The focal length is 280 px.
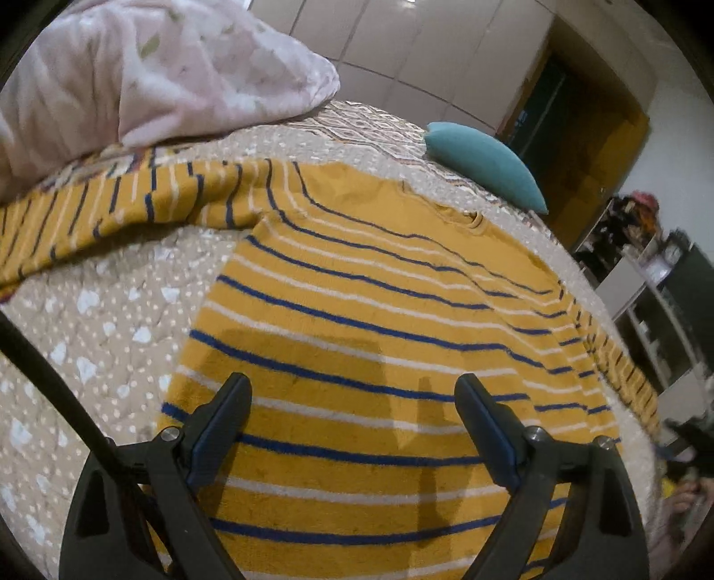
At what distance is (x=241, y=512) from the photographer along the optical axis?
2.99 inches

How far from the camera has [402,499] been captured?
10.2 centimetres

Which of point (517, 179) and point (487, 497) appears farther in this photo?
point (517, 179)

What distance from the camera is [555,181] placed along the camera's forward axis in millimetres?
2271

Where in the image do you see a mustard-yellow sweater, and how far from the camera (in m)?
(379, 321), 0.174 m

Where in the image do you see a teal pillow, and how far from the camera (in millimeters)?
(487, 161), 624 millimeters

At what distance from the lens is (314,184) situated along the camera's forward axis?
27.3cm

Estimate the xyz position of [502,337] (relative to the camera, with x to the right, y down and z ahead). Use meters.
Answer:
(0.116, 0.030, 0.189)

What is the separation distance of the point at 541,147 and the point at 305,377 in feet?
11.719

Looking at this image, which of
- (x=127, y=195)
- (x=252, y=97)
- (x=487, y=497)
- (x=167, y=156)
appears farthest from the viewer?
(x=252, y=97)

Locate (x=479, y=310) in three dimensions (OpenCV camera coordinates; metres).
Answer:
(0.103, 0.009, 0.207)

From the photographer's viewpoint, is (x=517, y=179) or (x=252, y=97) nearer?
(x=252, y=97)

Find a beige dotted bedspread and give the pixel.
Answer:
(103, 321)

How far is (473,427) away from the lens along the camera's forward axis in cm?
8.7

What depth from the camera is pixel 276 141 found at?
0.372 meters

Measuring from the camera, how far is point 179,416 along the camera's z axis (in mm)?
91

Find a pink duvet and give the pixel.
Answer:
(147, 76)

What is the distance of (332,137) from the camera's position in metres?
0.502

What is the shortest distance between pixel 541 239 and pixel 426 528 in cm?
67.7

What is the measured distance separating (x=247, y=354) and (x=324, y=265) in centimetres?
9.0

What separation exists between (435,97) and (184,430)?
7.257 feet
